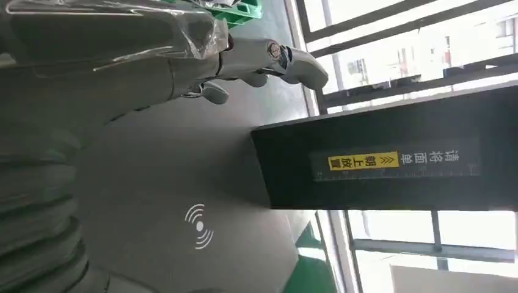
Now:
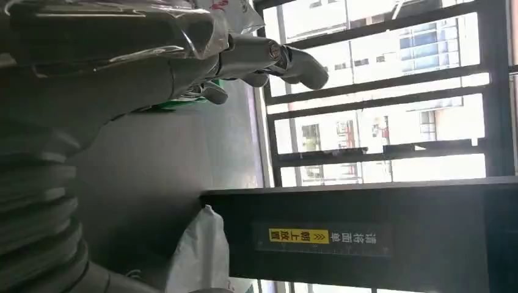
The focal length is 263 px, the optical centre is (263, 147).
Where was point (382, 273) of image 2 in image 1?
[467, 194]
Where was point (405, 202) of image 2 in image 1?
[502, 106]
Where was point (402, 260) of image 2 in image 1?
[495, 176]
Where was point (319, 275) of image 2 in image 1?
[391, 202]
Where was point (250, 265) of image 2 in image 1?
[311, 197]
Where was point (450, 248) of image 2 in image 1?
out of view
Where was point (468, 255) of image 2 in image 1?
out of view
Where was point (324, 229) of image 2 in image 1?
[392, 151]
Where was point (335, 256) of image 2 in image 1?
[406, 179]
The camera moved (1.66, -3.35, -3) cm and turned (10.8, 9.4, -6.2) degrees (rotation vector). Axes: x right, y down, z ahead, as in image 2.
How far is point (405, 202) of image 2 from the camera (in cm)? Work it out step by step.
Match in image 1: (502, 106)
Lens distortion: small
Without the rotation = (502, 106) rotated by (-10.8, -9.4, 6.2) degrees = (433, 178)
Disparity in x = 433 - 405 = 28 px
Pixels from centre = 433 - 263 = 170 px
Depth = (focal length * move right - pixels from centre * move ahead) / disparity = (263 * 1.66 - 170 * (-3)) / 28 = (436.58 - (-510)) / 28 = 946.58 / 28 = 33.8 cm
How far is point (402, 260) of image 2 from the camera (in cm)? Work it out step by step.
Match in image 1: (495, 176)
Lens distortion: small
Without the rotation = (495, 176) rotated by (-10.8, -9.4, 6.2) degrees = (429, 243)
Disparity in x = 429 - 402 = 27 px
Pixels from centre = 429 - 263 = 166 px
Depth = (focal length * move right - pixels from centre * move ahead) / disparity = (263 * 1.66 - 166 * (-3)) / 27 = (436.58 - (-498)) / 27 = 934.58 / 27 = 34.6 cm
